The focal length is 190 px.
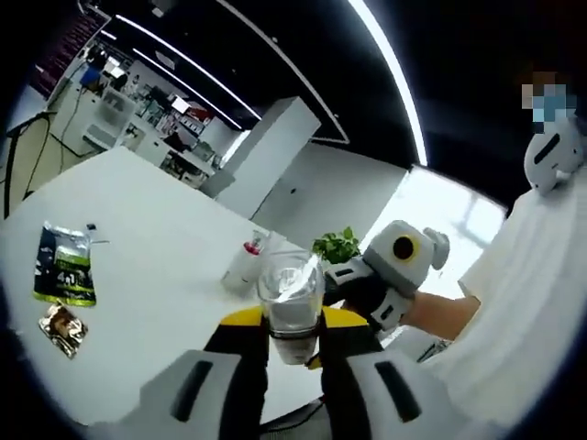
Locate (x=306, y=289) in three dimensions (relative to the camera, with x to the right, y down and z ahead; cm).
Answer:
(0.4, 2.7, 7.3)

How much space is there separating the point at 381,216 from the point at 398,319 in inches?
109.17

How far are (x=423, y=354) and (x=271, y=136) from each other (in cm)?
374.3

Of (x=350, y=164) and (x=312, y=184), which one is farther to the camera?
(x=312, y=184)

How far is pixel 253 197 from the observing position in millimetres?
3265

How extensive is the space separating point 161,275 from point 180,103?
17.015 feet

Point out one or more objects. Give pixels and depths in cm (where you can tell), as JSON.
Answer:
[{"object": "green sachet", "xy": [62, 268]}, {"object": "potted plant", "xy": [335, 246], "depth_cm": 114.0}, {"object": "white table", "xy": [156, 229], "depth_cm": 42.6}, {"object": "gold sachet", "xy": [61, 324]}, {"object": "transparent cap", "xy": [291, 295]}]

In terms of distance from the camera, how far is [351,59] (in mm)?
1706

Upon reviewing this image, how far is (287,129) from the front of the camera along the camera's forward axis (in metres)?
3.017

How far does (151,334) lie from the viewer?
18.2cm

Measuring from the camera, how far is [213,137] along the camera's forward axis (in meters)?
4.810

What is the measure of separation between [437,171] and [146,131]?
13.247 ft

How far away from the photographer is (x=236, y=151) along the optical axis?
317.3cm

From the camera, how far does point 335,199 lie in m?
3.265

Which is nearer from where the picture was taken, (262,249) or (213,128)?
(262,249)

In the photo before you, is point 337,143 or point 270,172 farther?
point 337,143

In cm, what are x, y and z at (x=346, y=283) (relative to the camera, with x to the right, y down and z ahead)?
(4.7, 6.0, 17.1)

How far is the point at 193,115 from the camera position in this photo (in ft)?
14.149
